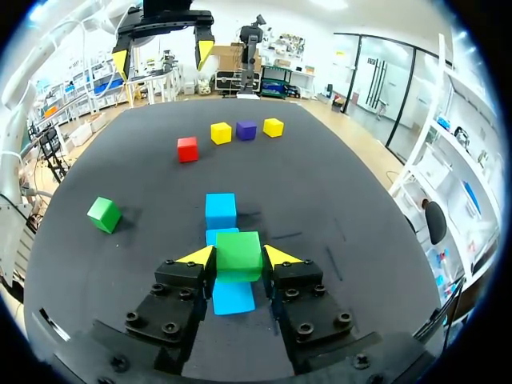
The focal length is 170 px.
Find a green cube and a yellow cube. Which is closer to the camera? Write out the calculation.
Green cube: at (238, 250), depth ≈ 10.6 cm
Yellow cube: at (221, 130), depth ≈ 29.4 cm
Comparison: 10.6 < 29.4
Closer to the camera: green cube
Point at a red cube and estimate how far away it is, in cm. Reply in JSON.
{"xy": [187, 144], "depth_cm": 24.9}
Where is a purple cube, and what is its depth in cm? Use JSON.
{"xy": [246, 128], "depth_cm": 30.7}
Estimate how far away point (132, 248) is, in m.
0.15
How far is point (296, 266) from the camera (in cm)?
7.2
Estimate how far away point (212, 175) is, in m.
0.24
